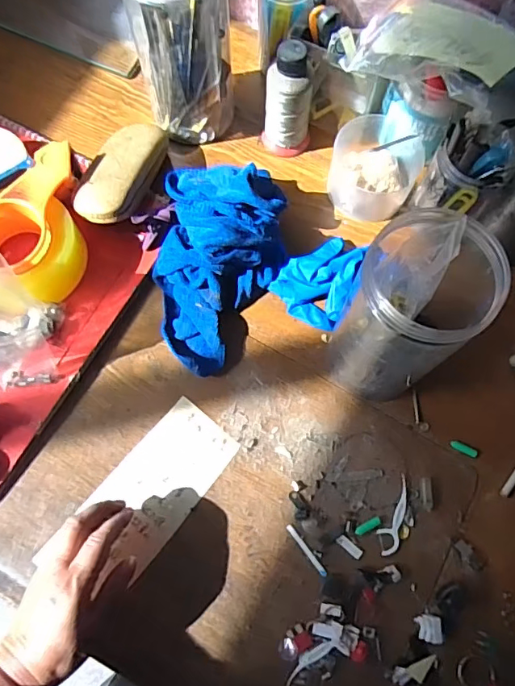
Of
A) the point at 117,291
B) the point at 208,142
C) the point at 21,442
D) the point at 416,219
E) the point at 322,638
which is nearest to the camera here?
the point at 416,219

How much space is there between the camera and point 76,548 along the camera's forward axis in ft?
1.29

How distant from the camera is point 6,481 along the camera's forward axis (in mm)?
471

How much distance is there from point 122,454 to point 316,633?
238mm

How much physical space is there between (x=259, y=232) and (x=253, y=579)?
1.076ft

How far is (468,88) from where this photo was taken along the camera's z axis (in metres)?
0.43

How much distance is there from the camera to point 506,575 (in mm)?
458

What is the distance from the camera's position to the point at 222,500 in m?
0.48

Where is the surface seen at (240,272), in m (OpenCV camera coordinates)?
(-0.017, -0.073, 0.527)

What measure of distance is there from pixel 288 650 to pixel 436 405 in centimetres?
26.5

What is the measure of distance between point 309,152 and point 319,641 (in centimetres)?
51.7

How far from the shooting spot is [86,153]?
0.60 metres

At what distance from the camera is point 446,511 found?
0.48 metres

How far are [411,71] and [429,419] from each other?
1.105ft

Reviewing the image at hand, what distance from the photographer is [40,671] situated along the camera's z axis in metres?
0.36

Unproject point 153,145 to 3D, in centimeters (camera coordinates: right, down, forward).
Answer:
(-11.5, -21.9, 56.1)

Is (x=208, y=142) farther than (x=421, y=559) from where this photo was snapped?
Yes

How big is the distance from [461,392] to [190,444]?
0.28 metres

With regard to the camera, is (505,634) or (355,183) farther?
(355,183)

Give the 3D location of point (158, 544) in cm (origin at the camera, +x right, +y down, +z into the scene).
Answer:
(-9.0, 18.4, 46.1)

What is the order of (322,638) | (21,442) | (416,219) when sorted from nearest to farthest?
(416,219)
(322,638)
(21,442)

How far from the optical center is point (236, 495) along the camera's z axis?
48.1cm
